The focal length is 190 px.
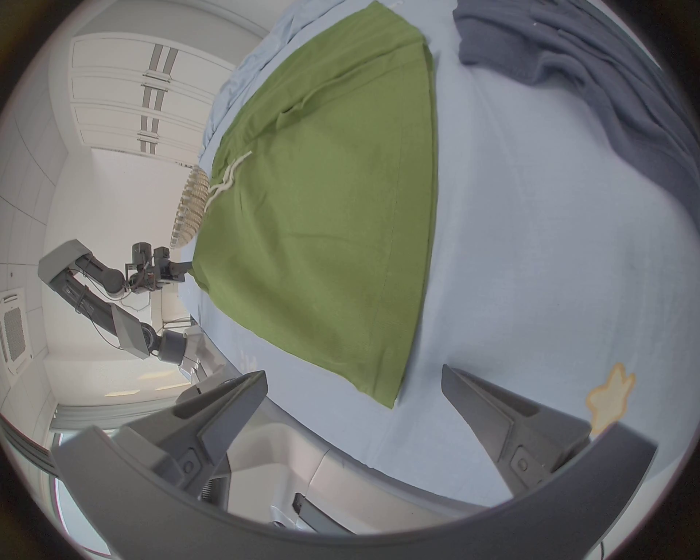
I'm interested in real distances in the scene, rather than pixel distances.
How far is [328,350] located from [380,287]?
0.06m

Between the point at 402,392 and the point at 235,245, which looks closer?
the point at 402,392

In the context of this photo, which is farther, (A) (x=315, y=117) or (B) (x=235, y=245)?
(B) (x=235, y=245)

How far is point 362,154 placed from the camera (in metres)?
0.12

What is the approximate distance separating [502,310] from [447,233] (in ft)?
0.16

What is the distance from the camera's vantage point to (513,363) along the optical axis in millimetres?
70

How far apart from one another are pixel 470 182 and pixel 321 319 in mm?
129

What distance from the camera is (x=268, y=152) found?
8.12 inches

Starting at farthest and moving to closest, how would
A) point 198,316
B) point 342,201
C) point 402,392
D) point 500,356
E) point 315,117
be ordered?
point 198,316
point 315,117
point 342,201
point 402,392
point 500,356

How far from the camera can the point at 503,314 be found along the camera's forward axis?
75 millimetres

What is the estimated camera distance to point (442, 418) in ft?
0.29

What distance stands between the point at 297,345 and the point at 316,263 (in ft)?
0.21

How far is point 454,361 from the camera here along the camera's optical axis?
0.09 meters

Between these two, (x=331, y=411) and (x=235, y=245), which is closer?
(x=331, y=411)

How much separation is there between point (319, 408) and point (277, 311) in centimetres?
9.6

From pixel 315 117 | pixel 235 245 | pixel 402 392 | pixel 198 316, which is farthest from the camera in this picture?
pixel 198 316

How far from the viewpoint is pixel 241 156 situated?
237 mm

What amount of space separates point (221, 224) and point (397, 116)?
0.31 meters

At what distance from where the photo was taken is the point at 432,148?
0.316 ft

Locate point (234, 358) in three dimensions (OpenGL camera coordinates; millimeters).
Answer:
(-185, -125, -261)

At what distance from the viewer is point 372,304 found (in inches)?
4.48

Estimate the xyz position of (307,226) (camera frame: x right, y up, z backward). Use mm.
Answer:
(-35, 45, -152)

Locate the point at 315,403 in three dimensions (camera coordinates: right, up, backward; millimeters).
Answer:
(-31, -112, -152)
